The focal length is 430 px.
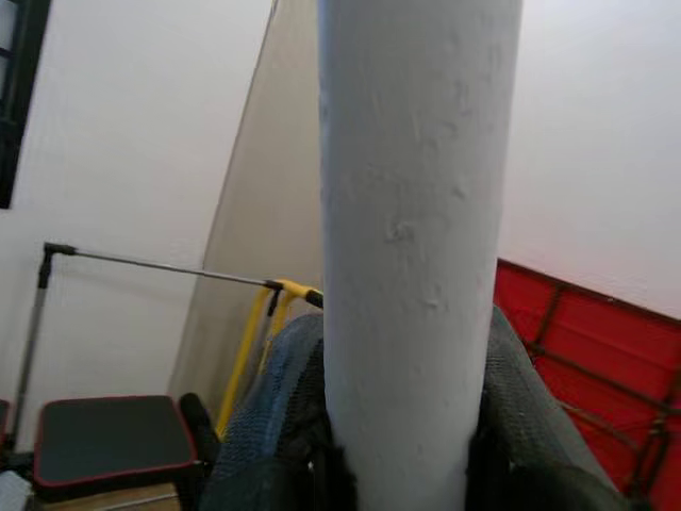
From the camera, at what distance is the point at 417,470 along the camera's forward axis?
61mm

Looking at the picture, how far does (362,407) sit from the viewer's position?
6.1 cm

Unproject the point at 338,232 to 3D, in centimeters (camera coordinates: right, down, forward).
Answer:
(0.0, -0.3, 6.3)

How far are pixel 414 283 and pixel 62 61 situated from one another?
122.3 cm

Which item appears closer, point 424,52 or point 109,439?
point 424,52

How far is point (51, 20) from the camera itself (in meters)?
0.97

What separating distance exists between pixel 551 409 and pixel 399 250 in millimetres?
32

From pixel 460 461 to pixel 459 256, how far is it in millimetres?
30

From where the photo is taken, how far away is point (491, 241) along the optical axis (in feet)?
0.21

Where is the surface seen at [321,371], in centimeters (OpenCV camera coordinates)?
(-0.3, 1.9, 6.9)

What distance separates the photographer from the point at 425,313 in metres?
0.06

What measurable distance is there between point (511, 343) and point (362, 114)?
45 millimetres

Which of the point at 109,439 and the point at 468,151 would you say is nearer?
the point at 468,151

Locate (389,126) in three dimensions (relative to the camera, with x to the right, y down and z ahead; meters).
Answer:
(0.006, -0.016, 0.056)

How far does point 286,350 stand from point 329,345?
0.01 metres

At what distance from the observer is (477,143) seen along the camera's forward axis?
2.25 inches

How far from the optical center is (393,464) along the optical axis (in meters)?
0.06

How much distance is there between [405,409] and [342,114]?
41mm

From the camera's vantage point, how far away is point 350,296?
0.06 metres

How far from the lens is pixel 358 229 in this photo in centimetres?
6.1

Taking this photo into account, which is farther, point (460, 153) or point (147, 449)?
point (147, 449)
